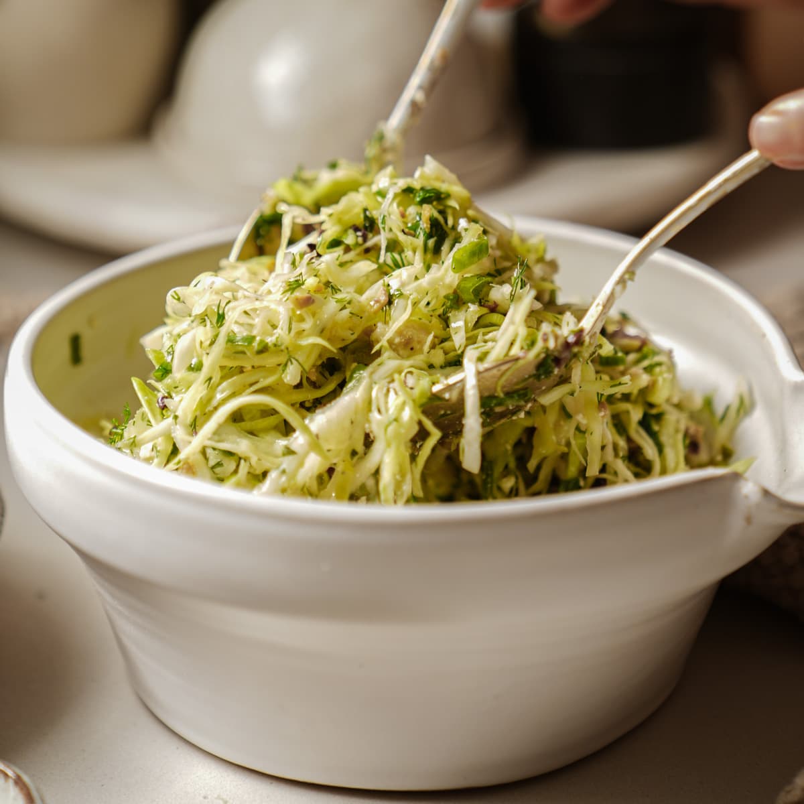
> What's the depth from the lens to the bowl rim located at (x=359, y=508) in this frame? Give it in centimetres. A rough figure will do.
That's 35 centimetres.
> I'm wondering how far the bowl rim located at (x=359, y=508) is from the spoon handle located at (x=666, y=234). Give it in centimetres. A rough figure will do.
Estimated: 14 centimetres.
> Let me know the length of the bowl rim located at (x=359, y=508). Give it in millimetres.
I'd guess 188 millimetres.
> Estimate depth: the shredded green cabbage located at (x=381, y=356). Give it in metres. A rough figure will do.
0.42 metres.
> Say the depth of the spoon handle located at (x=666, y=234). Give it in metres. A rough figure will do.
I'd say 0.44 metres.
